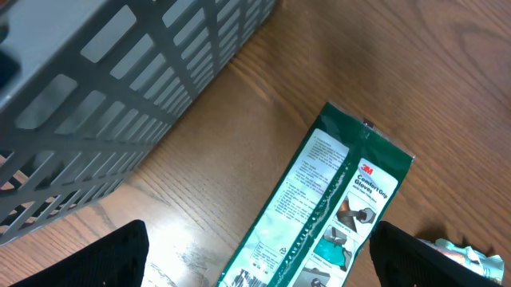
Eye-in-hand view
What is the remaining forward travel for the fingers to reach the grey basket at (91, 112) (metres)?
0.051 m.
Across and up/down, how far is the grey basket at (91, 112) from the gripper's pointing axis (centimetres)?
8.2 cm to the left, then 3.0 cm up.
